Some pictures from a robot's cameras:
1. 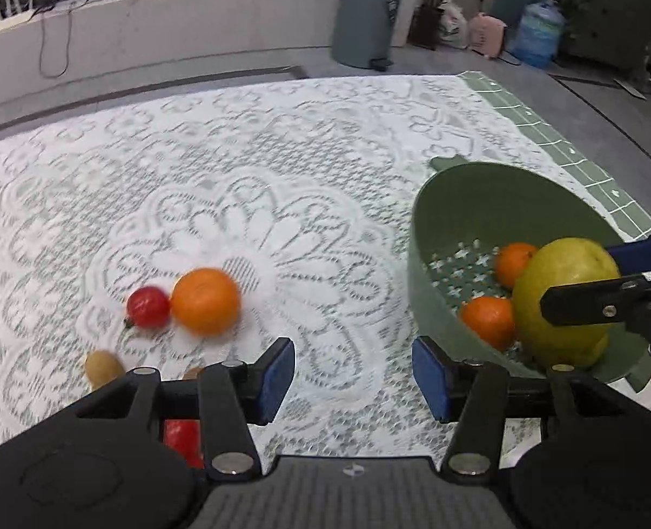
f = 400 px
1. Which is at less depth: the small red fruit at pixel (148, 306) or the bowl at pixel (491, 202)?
small red fruit
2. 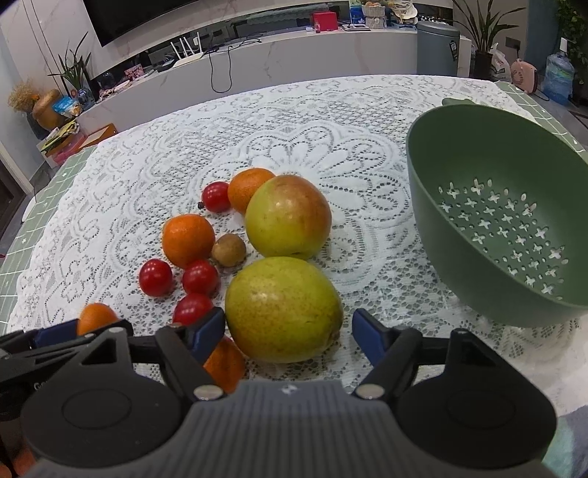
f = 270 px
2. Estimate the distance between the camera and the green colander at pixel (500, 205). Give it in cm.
21.3
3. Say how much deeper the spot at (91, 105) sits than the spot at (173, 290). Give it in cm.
125.2
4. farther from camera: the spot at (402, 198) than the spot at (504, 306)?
yes
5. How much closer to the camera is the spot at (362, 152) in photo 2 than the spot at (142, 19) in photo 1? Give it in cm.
93.8
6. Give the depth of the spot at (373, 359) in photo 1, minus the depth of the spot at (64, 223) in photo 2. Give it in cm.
-6.4
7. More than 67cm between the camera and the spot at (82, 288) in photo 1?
no
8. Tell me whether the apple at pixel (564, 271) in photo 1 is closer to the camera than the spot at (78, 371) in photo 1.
yes
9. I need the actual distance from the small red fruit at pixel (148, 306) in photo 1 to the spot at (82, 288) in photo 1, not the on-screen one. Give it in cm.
7.9
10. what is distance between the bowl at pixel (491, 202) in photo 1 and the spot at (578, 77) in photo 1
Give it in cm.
270.0
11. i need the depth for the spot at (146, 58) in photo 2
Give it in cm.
145.4
